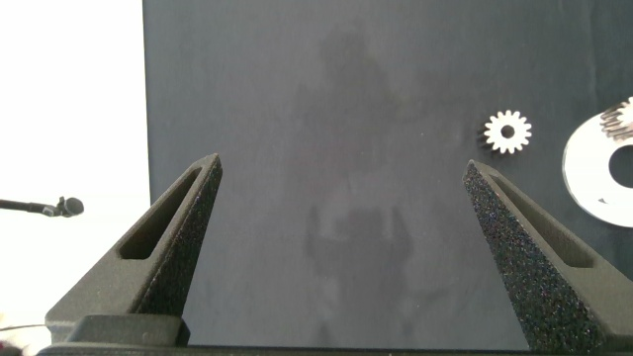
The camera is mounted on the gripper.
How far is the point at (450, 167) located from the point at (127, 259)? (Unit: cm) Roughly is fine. 40 cm
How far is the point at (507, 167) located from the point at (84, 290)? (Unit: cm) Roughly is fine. 44 cm
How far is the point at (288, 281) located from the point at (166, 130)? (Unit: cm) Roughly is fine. 28 cm
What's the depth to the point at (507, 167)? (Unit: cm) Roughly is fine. 40 cm
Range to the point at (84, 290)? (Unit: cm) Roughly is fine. 7 cm
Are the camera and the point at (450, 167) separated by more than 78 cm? No
